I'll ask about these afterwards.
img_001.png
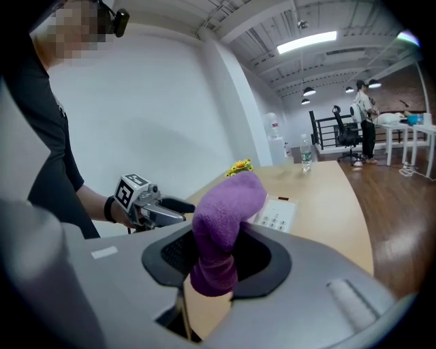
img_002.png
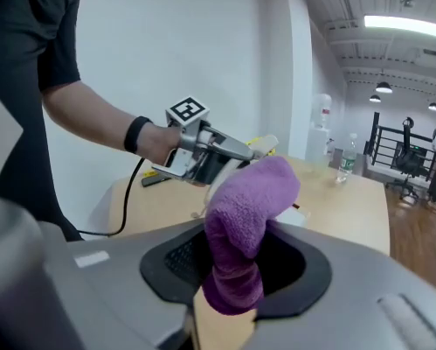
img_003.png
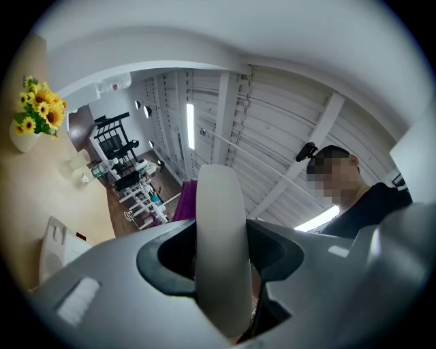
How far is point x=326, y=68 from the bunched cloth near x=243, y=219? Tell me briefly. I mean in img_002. About 397.7 centimeters, straight-line.
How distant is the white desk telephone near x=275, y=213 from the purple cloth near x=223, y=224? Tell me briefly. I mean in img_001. About 32.0 centimeters apart.
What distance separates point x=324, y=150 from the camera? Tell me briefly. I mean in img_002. Depth: 143.9 centimeters.
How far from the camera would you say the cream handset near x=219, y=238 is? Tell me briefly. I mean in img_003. The depth is 7.8 centimeters.
